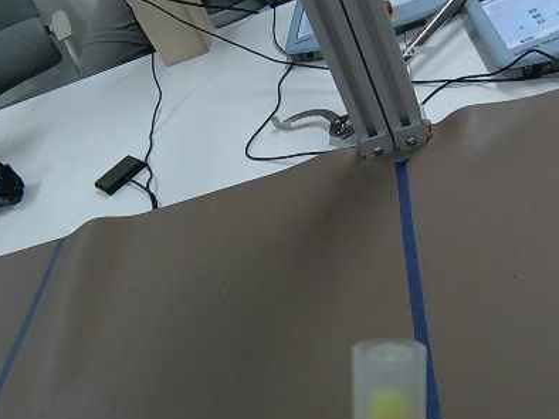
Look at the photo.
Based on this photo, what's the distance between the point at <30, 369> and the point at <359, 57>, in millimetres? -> 414 millimetres
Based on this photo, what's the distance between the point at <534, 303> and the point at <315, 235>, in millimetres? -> 212 millimetres
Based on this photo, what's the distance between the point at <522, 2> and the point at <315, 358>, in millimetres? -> 627 millimetres
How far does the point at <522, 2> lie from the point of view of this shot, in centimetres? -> 87.5 centimetres
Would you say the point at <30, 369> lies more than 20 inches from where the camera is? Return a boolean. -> true
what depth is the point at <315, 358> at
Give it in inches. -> 19.2 inches
